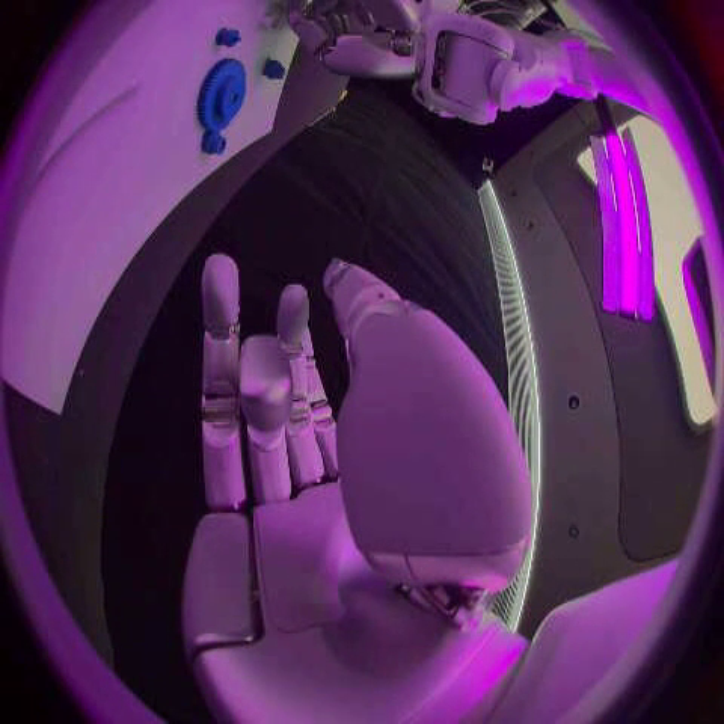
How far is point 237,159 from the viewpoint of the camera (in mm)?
204

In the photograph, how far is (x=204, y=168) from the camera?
0.487 ft
